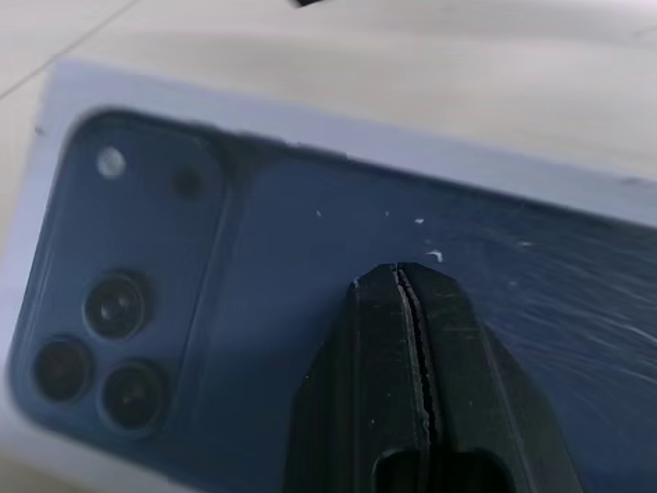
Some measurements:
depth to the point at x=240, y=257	0.109 meters.
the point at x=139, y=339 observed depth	0.113 meters.
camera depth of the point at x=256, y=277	0.108 meters.
